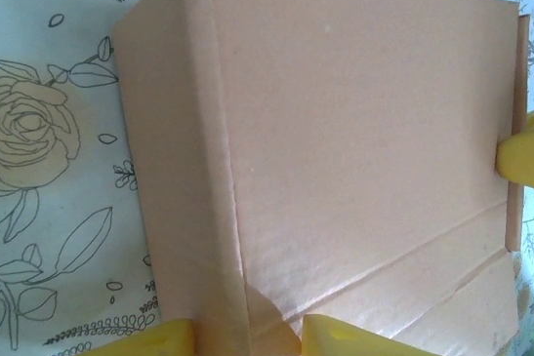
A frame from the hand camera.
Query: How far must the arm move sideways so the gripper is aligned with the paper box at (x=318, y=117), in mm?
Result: 16 mm right to line up with the paper box at (x=318, y=117).
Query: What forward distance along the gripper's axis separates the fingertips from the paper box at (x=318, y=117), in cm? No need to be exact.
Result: About 2 cm, forward only.
